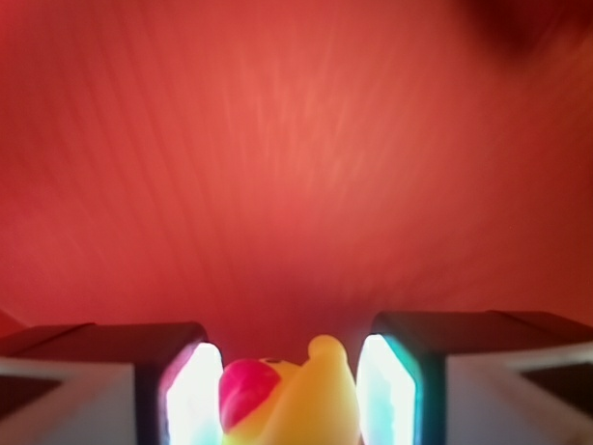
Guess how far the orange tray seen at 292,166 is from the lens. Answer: 11 centimeters
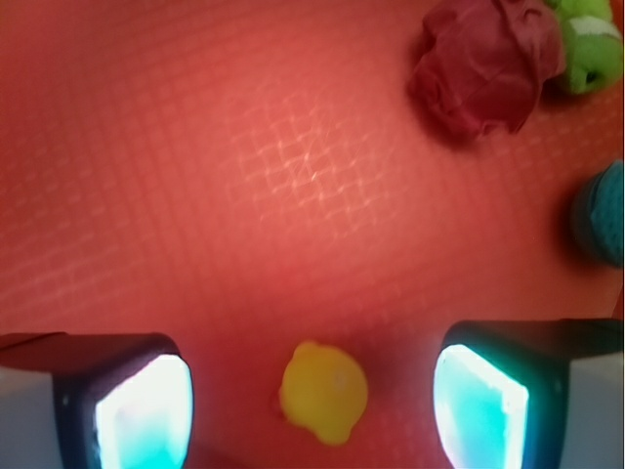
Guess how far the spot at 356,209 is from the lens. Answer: 14 centimeters
